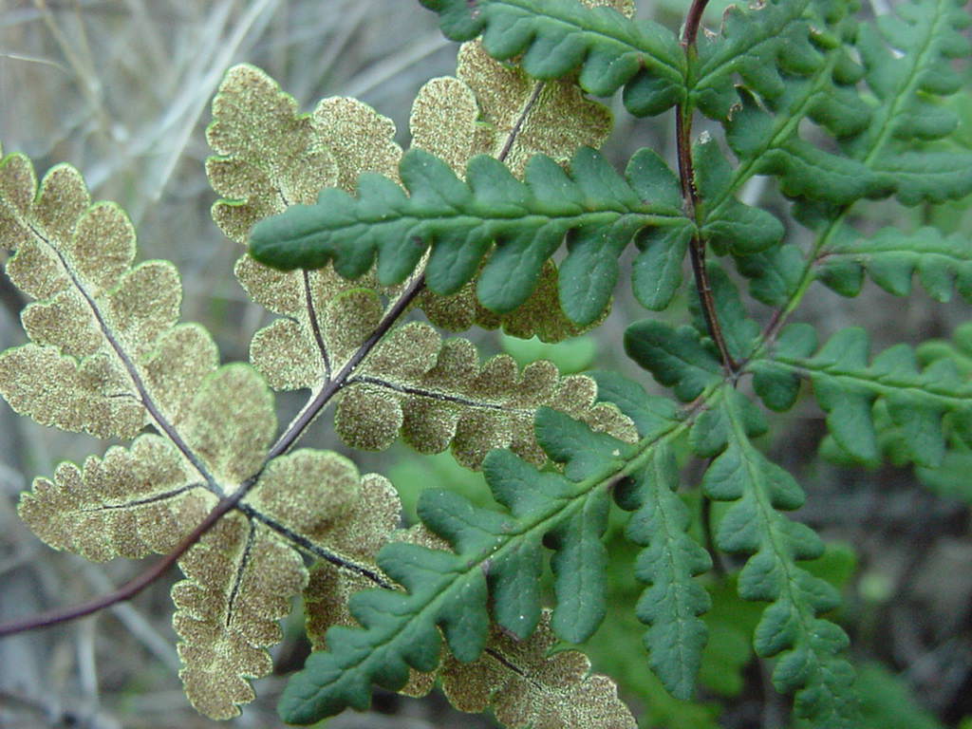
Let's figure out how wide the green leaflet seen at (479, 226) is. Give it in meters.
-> 0.012m
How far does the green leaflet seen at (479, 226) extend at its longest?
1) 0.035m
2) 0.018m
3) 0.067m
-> 1
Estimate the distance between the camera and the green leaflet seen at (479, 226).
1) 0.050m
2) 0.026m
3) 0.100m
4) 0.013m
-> 3
